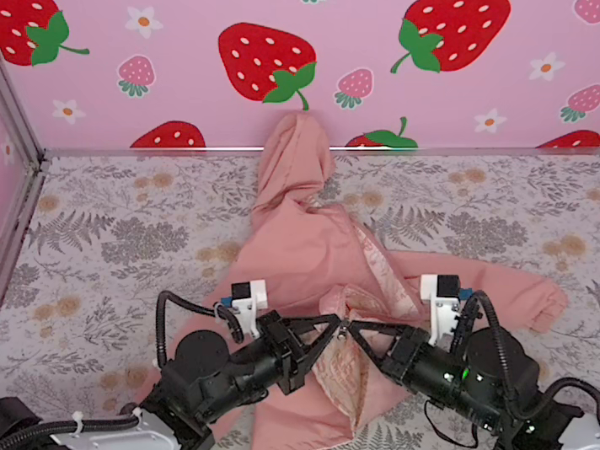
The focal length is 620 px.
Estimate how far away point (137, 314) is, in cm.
101.2
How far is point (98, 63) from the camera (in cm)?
111.7
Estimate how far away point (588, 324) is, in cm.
99.7
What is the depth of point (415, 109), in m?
1.197
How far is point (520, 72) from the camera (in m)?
1.138
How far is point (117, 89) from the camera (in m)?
1.161
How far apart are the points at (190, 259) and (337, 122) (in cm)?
39.6
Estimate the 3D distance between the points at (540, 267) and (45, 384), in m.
0.833
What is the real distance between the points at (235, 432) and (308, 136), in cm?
50.6
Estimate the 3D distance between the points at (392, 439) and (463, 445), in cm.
19.0
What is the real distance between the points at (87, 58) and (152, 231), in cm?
33.3
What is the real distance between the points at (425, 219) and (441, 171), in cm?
13.0
